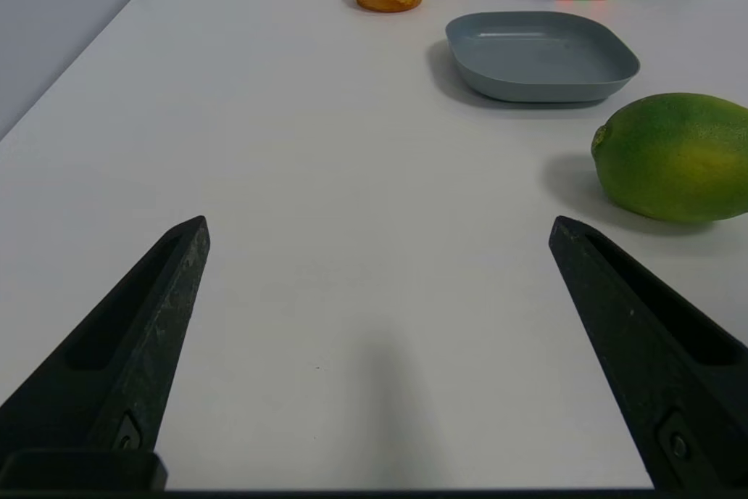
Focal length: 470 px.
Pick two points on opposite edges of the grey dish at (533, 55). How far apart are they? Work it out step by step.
Real size ≈ 13.3 cm
Opposite edges: (454, 56), (636, 56)
Size in the image = 636 - 454 = 182 px
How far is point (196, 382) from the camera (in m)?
0.190
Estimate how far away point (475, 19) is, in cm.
39.8
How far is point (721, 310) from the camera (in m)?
0.207
